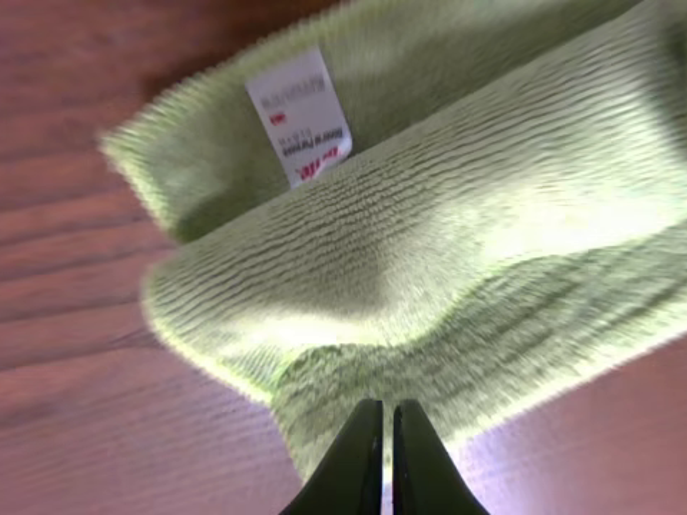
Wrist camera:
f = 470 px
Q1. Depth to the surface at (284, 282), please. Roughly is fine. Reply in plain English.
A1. Maybe 11 cm.

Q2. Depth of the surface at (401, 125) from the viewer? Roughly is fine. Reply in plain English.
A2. Roughly 12 cm.

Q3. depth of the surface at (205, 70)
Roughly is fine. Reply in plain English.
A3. Estimated at 13 cm.

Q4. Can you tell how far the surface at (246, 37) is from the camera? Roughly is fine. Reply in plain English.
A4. 12 cm.

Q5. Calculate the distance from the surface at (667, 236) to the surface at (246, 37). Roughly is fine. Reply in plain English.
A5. Estimated: 12 cm.

